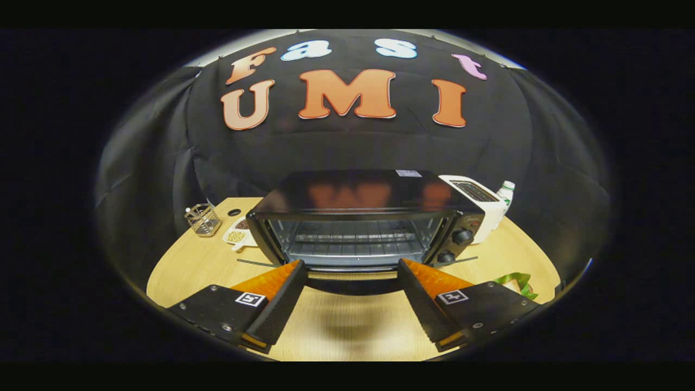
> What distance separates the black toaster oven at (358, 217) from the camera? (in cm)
The z-distance from the camera to the black toaster oven at (358, 217) is 23.2 centimeters.
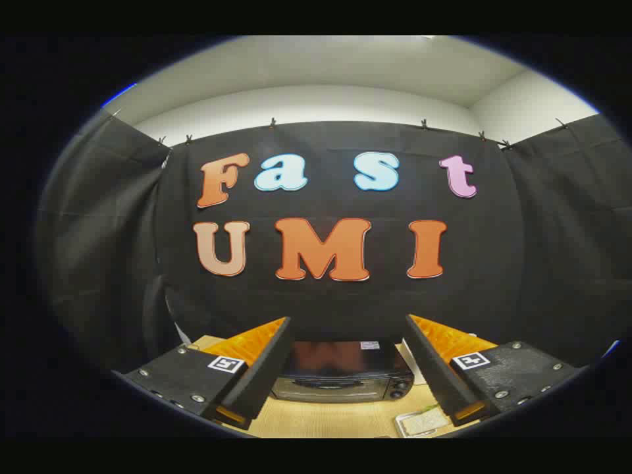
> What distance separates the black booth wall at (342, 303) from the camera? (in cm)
The z-distance from the camera to the black booth wall at (342, 303) is 80.4 centimeters.
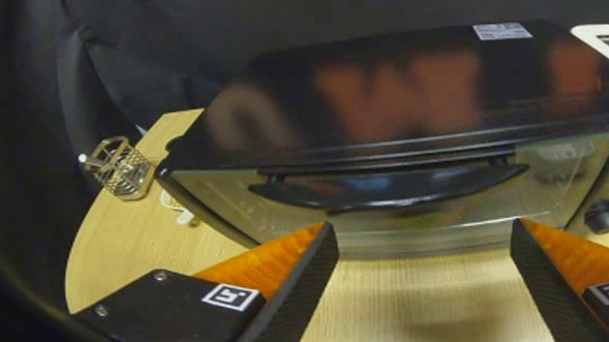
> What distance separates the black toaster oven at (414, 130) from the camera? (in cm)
The z-distance from the camera to the black toaster oven at (414, 130) is 19.0 centimeters.
